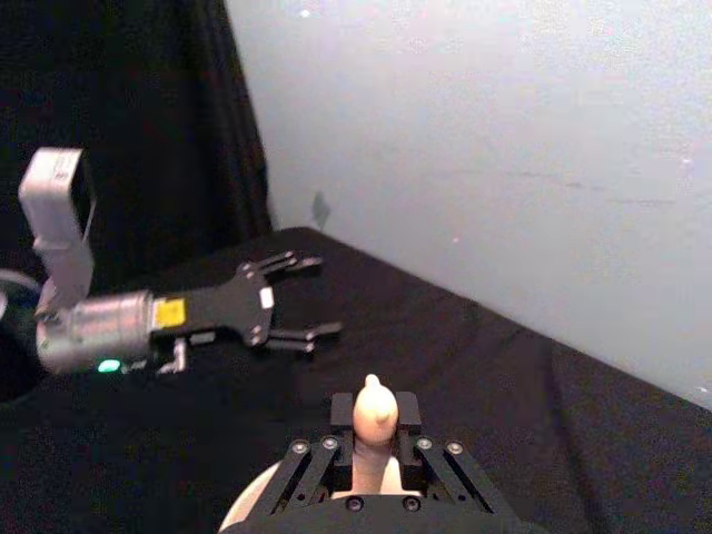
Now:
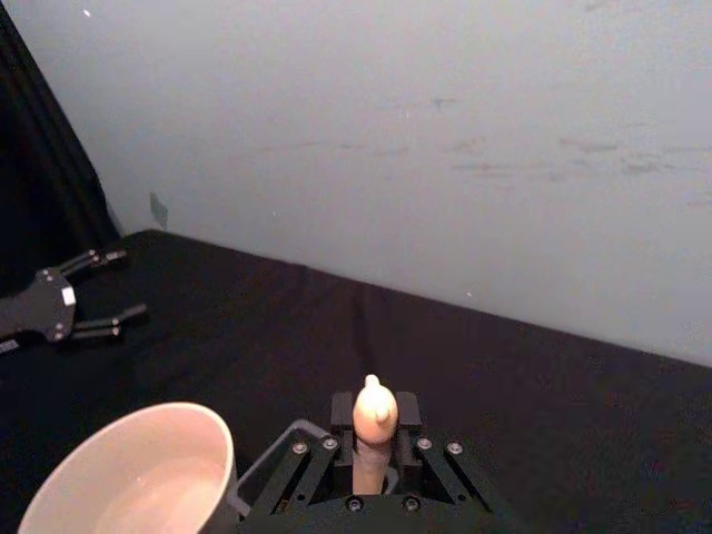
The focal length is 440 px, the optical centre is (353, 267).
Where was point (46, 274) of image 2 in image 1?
[246, 269]
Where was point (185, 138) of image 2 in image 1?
[372, 145]
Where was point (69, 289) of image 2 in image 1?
[268, 291]
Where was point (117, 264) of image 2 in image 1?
[310, 270]
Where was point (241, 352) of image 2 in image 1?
[410, 386]
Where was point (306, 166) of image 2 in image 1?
[513, 196]
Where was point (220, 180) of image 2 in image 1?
[400, 193]
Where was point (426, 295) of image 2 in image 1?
[634, 371]
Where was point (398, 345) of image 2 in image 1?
[606, 429]
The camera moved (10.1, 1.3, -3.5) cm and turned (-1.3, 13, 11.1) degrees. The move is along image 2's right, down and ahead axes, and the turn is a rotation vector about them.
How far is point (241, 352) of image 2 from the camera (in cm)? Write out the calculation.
In image 1: (410, 386)
Lens distortion: small
Without the rotation = (410, 386) rotated by (1.3, -13, -11.1) degrees = (331, 371)
Disparity in x = 331 - 241 = 90 px
Pixels from centre = 331 - 353 = -22 px
Depth = (focal length * move right - pixels from centre * move ahead) / disparity = (440 * 10.1 - (-22) * (-3.5)) / 90 = (4444 - 77) / 90 = 4367 / 90 = 48.5 cm
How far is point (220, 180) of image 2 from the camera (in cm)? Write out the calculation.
In image 1: (400, 193)
Lens distortion: small
Without the rotation = (400, 193) rotated by (1.3, -13, -11.1) degrees = (284, 184)
Disparity in x = 284 - 220 = 64 px
Pixels from centre = 284 - 353 = -69 px
Depth = (focal length * move right - pixels from centre * move ahead) / disparity = (440 * 10.1 - (-69) * (-3.5)) / 64 = (4444 - 241.5) / 64 = 4202.5 / 64 = 65.7 cm
